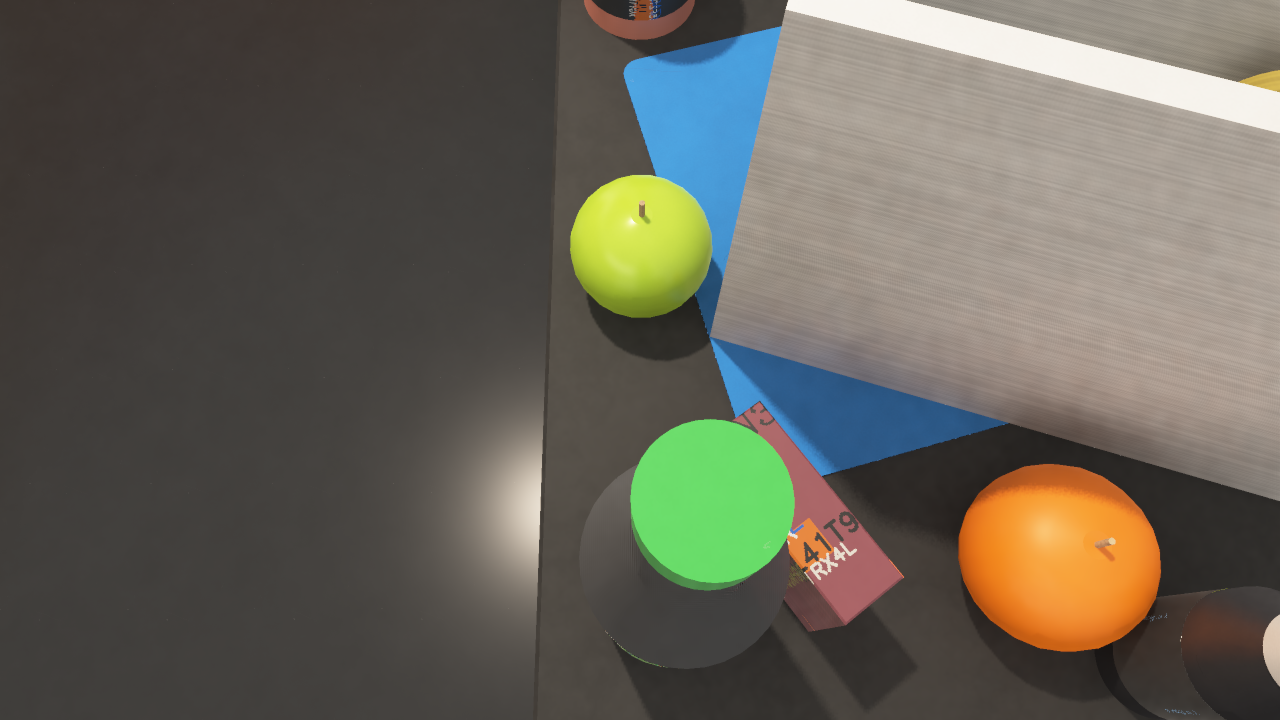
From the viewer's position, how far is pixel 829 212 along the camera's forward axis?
0.28 m

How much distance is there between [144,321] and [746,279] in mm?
1185

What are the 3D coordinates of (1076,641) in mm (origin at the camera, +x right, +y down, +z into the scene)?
(164, 106, 324)

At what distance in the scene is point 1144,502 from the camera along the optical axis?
15.35 inches

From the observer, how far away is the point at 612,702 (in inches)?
14.20

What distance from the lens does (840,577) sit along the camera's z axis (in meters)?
0.31

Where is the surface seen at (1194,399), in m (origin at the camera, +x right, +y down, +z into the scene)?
(0.209, 0.015, 0.325)

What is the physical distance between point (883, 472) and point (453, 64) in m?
1.22

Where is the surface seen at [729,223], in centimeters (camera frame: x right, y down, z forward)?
(4.5, -6.9, 43.4)

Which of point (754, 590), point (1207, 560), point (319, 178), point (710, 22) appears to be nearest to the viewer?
point (754, 590)

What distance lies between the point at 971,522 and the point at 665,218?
17.7cm

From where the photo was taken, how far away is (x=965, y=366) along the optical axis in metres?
0.36

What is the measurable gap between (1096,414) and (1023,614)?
9.5 centimetres

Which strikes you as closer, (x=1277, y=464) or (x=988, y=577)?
(x=988, y=577)

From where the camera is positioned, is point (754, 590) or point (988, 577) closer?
point (754, 590)

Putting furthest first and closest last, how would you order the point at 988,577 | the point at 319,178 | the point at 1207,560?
the point at 319,178
the point at 1207,560
the point at 988,577

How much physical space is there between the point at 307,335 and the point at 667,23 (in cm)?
93.6

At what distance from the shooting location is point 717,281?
0.42 metres

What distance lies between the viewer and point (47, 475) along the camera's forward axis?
117.7 cm

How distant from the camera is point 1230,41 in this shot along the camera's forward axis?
1.309ft

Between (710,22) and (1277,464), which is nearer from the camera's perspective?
(1277,464)

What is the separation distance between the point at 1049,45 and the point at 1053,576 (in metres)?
0.20

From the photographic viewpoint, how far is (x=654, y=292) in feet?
1.23
